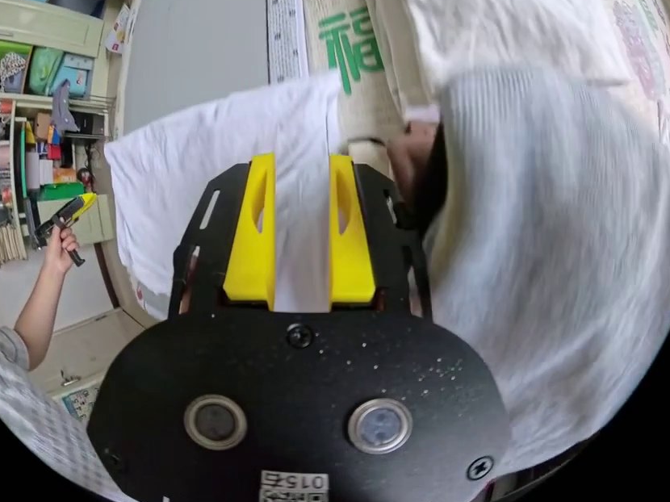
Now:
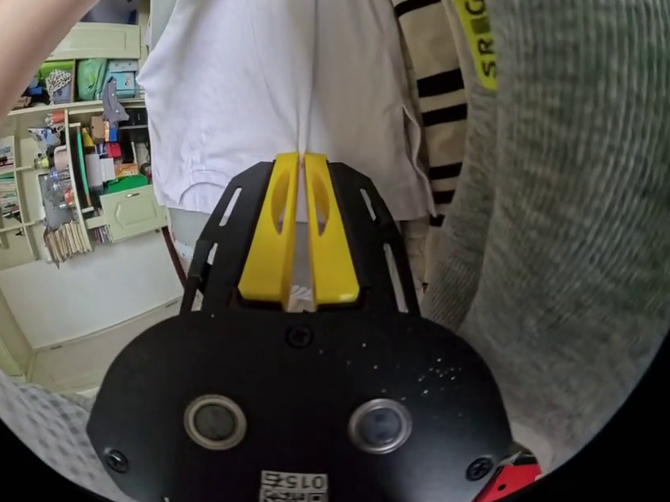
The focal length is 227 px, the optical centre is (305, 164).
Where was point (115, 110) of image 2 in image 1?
[64, 118]
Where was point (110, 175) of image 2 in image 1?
[48, 179]
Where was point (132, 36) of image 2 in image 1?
[94, 31]
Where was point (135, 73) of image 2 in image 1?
[88, 71]
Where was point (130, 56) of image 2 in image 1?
[87, 52]
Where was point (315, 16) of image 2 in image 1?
[298, 238]
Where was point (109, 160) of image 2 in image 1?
[48, 161]
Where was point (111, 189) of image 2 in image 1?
[48, 195]
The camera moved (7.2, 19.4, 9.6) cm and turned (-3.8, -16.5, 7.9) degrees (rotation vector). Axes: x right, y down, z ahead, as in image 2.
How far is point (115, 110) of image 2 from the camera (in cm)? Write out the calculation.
Same point in image 1: (64, 118)
Lens distortion: too large to triangulate
Depth ≈ 119.7 cm
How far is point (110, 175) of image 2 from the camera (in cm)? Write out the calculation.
Same point in image 1: (48, 179)
Lens distortion: too large to triangulate
Depth ≈ 162.8 cm
